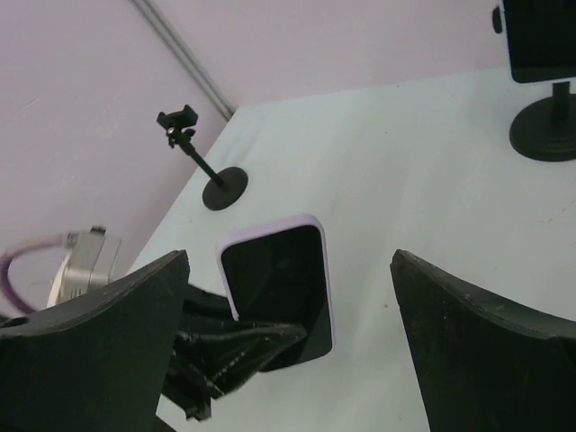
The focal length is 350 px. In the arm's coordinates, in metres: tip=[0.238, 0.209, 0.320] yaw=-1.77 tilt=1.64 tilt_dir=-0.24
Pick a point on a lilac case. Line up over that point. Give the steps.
Lilac case: at (266, 229)
Going straight down, the gripper lands at: (444, 421)
Offset right in the picture ~ -0.038 m
Offset up in the picture ~ 0.063 m
Picture right, in the arm's axes = (cos(yaw), sin(yaw)) = (cos(-1.77), sin(-1.77)) = (-0.198, -0.980)
Picture up, in the arm's axes = (-sin(yaw), cos(yaw)) = (0.980, -0.198)
Move = offset right * picture right + offset up * picture up = -0.038 * (-0.198, -0.980) + 0.063 * (0.980, -0.198) = (0.069, 0.025) m
New position = tip + move = (0.238, 0.209) + (0.069, 0.025) = (0.307, 0.234) m
Length of the move = sqrt(0.069**2 + 0.025**2) = 0.073 m
Lined up before moving (within 0.02 m)? 0.073 >= 0.02, so no
